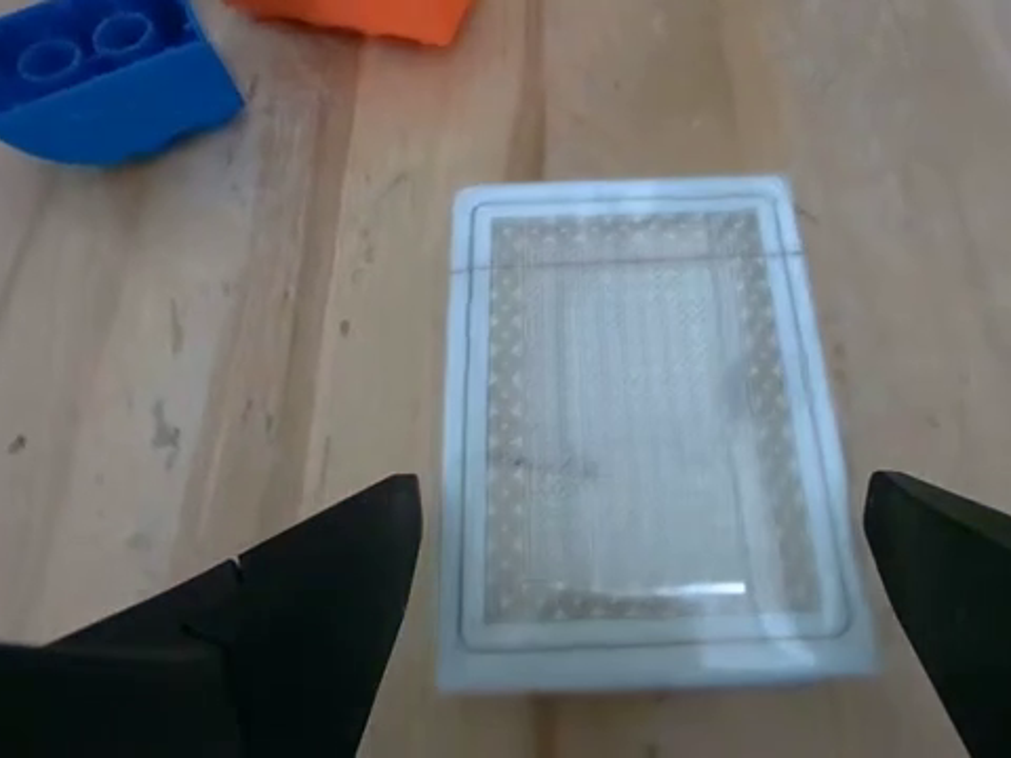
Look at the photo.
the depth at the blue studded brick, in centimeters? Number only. 14.1
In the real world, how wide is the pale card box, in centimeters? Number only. 6.4
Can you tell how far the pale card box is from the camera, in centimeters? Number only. 11.2
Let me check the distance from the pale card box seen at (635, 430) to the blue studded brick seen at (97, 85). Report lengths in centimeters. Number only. 13.3
